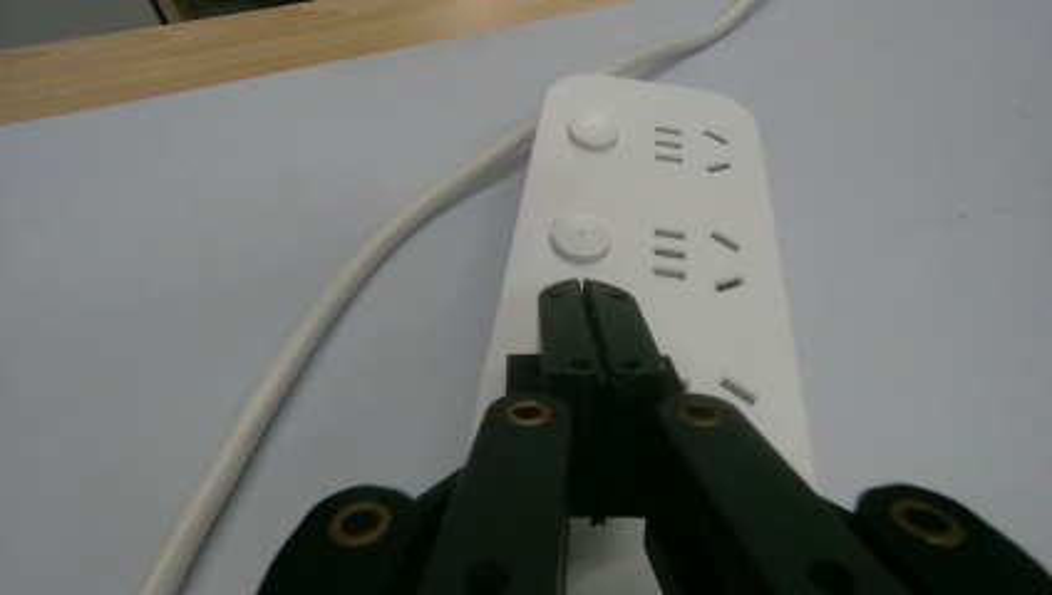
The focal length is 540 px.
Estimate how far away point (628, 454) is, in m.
0.078
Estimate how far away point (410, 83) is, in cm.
22.3
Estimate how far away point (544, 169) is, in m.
0.151
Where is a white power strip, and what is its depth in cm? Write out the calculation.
Position in the image: (648, 216)
Edge pixels: (516, 238), (786, 292)
Apparent size = √((786 − 516)² + (292 − 238)²) = 275 px
True size ≈ 6.7 cm
Depth = focal length × true size ÷ apparent size = 540 × 6.7 ÷ 275 = 13.2 cm
